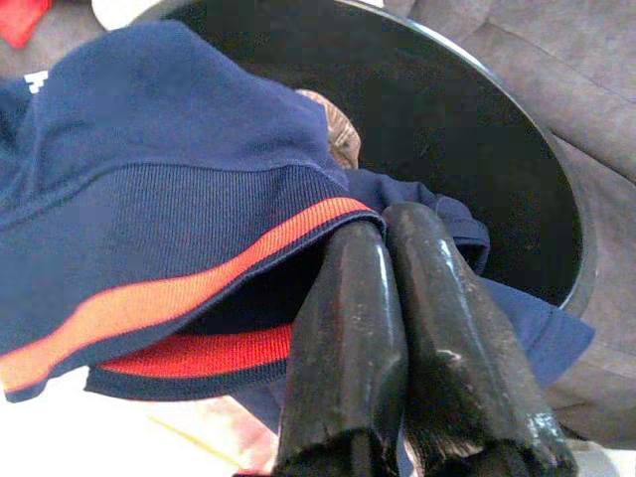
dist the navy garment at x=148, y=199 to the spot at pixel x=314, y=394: 7.2 cm
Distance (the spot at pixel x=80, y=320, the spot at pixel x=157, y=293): 2.3 cm
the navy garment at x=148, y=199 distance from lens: 10.4 cm
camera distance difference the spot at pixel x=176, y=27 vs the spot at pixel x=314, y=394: 6.8 cm
